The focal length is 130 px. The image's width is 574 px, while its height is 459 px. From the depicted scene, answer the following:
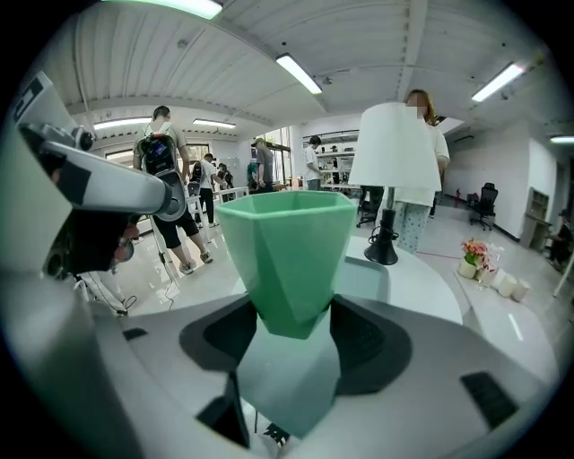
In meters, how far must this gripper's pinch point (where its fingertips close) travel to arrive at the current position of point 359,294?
0.205

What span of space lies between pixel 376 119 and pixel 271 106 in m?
4.009

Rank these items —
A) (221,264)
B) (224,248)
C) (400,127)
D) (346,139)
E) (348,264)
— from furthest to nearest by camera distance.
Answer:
(346,139), (224,248), (221,264), (348,264), (400,127)

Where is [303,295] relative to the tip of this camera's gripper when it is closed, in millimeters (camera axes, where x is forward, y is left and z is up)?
(-41, -14, 19)

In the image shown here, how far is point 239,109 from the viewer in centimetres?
277.2

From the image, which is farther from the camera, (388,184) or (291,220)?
(388,184)

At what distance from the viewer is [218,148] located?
13.512 feet

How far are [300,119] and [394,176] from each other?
4546mm

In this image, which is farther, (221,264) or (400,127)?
(221,264)

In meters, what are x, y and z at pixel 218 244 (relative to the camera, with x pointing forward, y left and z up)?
(2.014, 1.156, -0.256)

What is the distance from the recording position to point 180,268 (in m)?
1.371

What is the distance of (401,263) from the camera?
0.980 ft

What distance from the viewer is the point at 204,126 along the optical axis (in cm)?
327.7

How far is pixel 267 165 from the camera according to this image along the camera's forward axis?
7.187 feet

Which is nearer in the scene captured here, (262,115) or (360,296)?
(360,296)

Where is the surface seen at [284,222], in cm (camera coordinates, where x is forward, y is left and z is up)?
(4.5, 0.2, 0.2)

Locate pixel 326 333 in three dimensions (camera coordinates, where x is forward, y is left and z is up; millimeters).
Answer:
(169, -54, -158)

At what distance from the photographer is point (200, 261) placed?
158.8 cm

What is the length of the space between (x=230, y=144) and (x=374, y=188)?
16.492ft

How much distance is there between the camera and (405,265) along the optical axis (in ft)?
0.939

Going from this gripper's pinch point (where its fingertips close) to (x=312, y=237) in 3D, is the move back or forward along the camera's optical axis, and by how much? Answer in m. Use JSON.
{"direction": "back", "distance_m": 0.056}

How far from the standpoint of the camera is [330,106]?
112.05 inches

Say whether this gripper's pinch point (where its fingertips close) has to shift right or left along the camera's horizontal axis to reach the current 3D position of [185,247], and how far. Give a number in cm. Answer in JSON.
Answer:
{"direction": "left", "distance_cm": 174.9}

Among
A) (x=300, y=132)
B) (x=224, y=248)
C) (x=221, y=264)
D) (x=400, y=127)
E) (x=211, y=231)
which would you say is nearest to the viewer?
(x=400, y=127)

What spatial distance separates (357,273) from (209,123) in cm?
410.6

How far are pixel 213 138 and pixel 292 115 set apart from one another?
2869mm

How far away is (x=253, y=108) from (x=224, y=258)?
376.1cm
